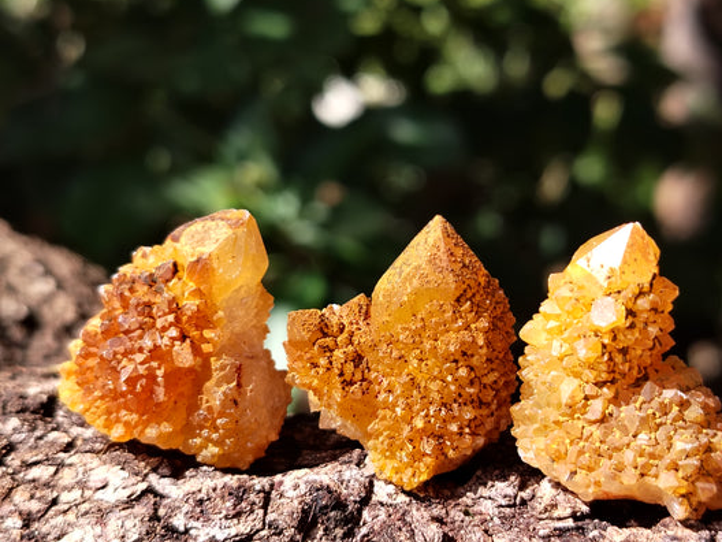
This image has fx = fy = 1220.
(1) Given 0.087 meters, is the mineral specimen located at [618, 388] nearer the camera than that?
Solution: no
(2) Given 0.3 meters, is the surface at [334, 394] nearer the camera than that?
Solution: yes
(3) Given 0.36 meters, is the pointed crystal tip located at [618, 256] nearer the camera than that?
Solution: yes
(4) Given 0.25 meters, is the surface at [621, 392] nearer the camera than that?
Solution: yes
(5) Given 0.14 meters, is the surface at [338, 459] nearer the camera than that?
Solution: no
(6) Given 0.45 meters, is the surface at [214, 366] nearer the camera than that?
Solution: yes
